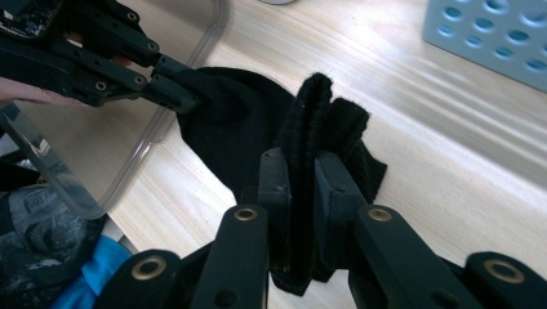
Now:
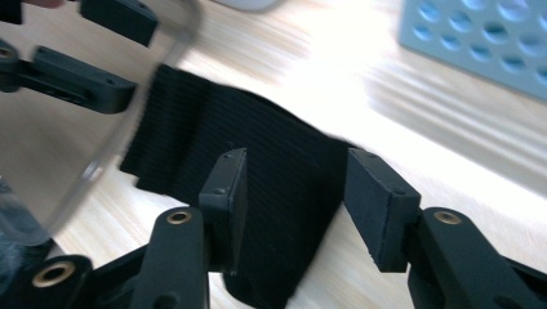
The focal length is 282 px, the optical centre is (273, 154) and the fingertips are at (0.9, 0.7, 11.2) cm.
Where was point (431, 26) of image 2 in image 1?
[455, 26]
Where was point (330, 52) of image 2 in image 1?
[354, 46]
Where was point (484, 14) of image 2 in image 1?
[507, 20]
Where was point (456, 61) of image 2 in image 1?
[479, 59]
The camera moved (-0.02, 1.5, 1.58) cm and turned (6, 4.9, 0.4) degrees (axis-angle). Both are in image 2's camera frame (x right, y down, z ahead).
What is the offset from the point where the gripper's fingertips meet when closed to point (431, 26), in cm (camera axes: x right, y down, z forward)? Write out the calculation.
Match in image 1: (455, 26)
Lens distortion: small
Without the rotation = (455, 26) rotated by (-6, -4.9, -0.4) degrees = (416, 64)
Shift in y = 64 - 26 = 38 px
Pixels from centre = 64 - 154 = -90 px
Depth = (focal length * move down - pixels from centre * move ahead) / shift = (282 * 1.5 - (-90) * 1.58) / 38 = (423 - (-142.2)) / 38 = 565.2 / 38 = 14.9 cm
Right of the camera ~ 8.5 cm
Down from the camera ~ -6.8 cm
Offset = (right, down, depth) - fingertips = (8.5, -6.8, 14.9) - (0.9, 0.7, 11.2) = (7.6, -7.5, 3.7) cm
Between the fingers? no
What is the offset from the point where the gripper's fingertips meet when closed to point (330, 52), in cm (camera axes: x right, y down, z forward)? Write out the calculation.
Match in image 1: (354, 46)
Lens distortion: small
Without the rotation = (354, 46) rotated by (-6, -4.9, -0.4) degrees = (326, 80)
Shift in y = 80 - 52 = 28 px
Pixels from centre = 80 - 154 = -74 px
Depth = (focal length * move down - pixels from centre * move ahead) / shift = (282 * 1.5 - (-74) * 1.58) / 28 = (423 - (-116.92)) / 28 = 539.92 / 28 = 19.3 cm
Right of the camera = (x - centre x) * depth / focal length = (330 - 273) * 19.3 / 282 = 3.9 cm
Down from the camera = (y - centre y) * depth / focal length = (52 - 154) * 19.3 / 282 = -7.0 cm
Offset = (right, down, depth) - fingertips = (3.9, -7.0, 19.3) - (0.9, 0.7, 11.2) = (3.0, -7.7, 8.1) cm
Between the fingers? no
